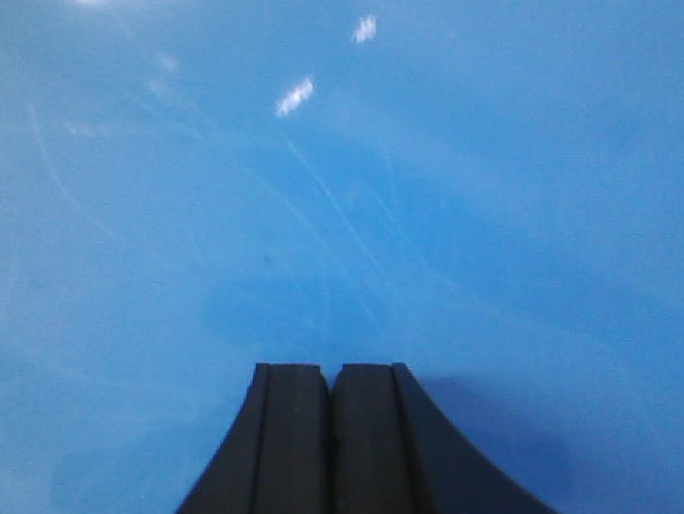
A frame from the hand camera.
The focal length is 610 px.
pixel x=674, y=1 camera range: 12.8cm
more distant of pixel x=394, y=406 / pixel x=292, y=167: pixel x=292, y=167
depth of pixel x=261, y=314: 13.0cm
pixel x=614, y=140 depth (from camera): 13.0cm
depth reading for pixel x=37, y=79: 12.5cm
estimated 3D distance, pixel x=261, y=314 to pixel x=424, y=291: 3.6cm
